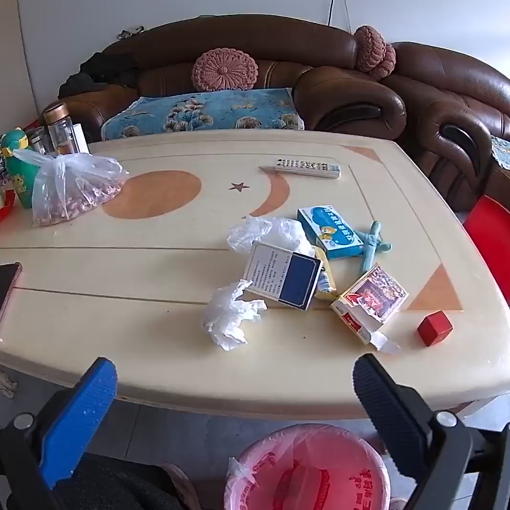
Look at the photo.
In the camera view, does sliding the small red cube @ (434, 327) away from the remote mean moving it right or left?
Right.
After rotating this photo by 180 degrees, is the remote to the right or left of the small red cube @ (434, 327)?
Right.
